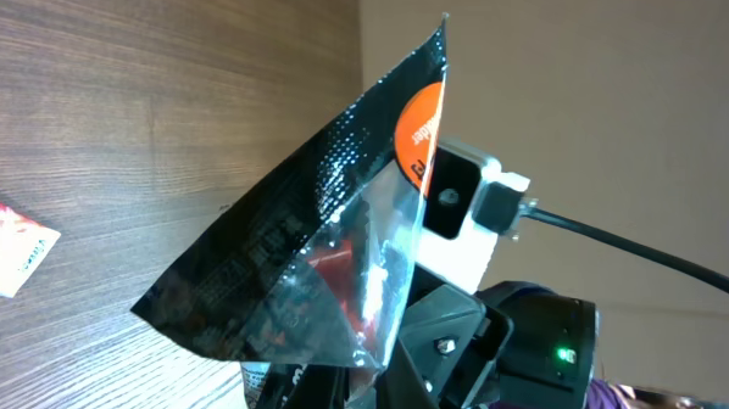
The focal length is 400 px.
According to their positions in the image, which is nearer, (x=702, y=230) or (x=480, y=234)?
(x=480, y=234)

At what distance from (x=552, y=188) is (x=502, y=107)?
15.8 cm

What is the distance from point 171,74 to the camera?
410 millimetres

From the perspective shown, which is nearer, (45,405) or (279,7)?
(45,405)

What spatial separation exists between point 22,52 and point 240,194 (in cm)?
25.2

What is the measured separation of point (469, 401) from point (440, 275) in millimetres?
63

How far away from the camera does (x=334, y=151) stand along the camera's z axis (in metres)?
0.078

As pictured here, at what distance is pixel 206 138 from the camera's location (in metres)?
0.454

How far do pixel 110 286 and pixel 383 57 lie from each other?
595 millimetres

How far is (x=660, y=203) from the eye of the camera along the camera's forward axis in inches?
23.23

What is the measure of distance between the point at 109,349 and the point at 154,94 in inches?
9.79

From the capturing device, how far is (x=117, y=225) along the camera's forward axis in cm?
36.6

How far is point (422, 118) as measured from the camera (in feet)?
0.256

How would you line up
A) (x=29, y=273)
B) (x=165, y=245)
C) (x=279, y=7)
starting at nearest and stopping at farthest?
(x=29, y=273)
(x=165, y=245)
(x=279, y=7)

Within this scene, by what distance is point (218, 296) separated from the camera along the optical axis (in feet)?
0.241

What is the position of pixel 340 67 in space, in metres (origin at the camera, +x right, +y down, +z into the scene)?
(-0.043, -0.247, 0.714)

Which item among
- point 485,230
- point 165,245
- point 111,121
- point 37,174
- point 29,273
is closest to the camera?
point 485,230

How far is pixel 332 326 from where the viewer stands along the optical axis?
7.4 centimetres

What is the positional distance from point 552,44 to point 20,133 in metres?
0.676

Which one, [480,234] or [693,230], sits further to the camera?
[693,230]

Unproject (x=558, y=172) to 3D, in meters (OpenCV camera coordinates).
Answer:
(0.319, -0.053, 0.647)

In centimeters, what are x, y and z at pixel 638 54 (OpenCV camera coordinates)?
(40.0, -22.0, 57.3)

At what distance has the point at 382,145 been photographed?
0.078m
